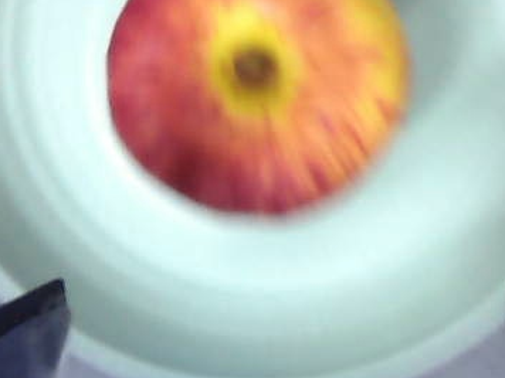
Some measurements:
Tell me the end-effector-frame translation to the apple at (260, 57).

left 0.8 cm; up 4.7 cm; forward 1.8 cm

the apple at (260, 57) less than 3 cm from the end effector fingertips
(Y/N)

N

